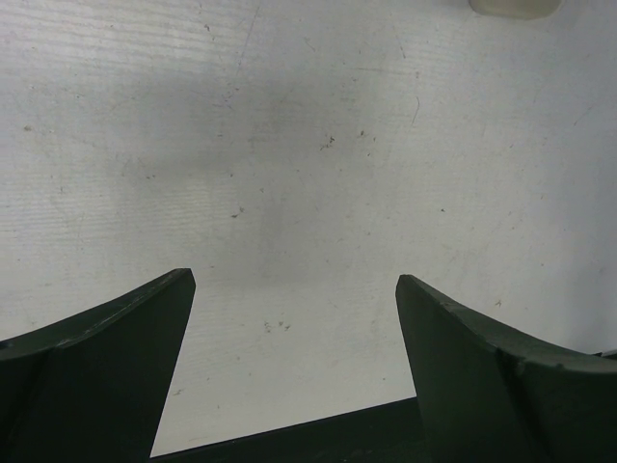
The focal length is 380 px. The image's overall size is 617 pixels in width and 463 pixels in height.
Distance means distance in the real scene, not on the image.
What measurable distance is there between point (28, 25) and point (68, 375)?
19.8cm

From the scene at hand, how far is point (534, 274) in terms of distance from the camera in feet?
1.294

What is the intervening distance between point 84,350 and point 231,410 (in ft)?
0.918

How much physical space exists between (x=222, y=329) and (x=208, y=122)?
6.07 inches

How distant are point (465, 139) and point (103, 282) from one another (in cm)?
28.7

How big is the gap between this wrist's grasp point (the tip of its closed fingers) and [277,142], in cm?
13.0

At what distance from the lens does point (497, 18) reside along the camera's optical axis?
0.272 meters

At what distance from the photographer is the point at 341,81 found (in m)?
0.251

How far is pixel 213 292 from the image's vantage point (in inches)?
10.95

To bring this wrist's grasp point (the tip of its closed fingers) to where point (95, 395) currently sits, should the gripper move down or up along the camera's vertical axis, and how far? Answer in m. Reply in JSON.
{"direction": "down", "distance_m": 0.018}

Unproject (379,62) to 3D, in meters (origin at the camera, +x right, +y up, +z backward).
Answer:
(0.049, 0.117, -0.254)

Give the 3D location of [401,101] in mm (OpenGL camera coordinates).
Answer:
(68, 96, -271)

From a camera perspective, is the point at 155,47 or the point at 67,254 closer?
the point at 155,47

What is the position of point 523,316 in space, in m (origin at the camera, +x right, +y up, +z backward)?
(0.239, -0.089, -0.415)

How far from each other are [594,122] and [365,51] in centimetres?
24.3

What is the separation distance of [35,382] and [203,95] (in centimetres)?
19.6

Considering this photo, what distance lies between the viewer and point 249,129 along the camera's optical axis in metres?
0.243

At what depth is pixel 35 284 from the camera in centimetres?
23.5

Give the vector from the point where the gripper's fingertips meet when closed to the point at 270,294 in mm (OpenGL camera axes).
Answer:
(-23, -28, -146)

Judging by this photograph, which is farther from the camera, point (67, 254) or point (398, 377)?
point (398, 377)

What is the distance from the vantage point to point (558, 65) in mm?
304

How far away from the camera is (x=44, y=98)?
0.660 feet

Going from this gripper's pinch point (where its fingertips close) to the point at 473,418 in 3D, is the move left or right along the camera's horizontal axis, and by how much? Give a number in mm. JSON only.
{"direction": "right", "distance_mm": 41}

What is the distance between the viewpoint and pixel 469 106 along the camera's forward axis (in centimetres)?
29.1

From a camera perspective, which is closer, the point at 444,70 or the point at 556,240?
the point at 444,70

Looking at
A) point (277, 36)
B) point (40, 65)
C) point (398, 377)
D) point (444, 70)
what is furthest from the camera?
point (398, 377)

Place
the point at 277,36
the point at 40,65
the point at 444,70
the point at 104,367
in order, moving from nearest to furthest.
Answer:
1. the point at 104,367
2. the point at 40,65
3. the point at 277,36
4. the point at 444,70
